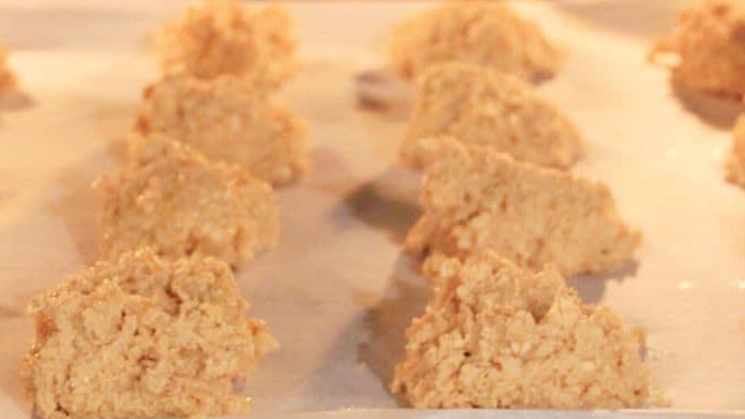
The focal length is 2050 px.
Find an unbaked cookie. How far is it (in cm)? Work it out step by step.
Pixel: (518, 343)
Endpoints: (408, 329), (645, 365)
Size in pixels = √((645 − 408)² + (365 − 329)²) = 240 px
Actual size ≈ 4.6 cm
Distance from the camera = focal length × actual size / size in pixels = 2050 × 4.6 / 240 = 39.3 cm
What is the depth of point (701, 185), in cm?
47.6
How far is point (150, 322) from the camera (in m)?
0.392
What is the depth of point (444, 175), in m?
0.445
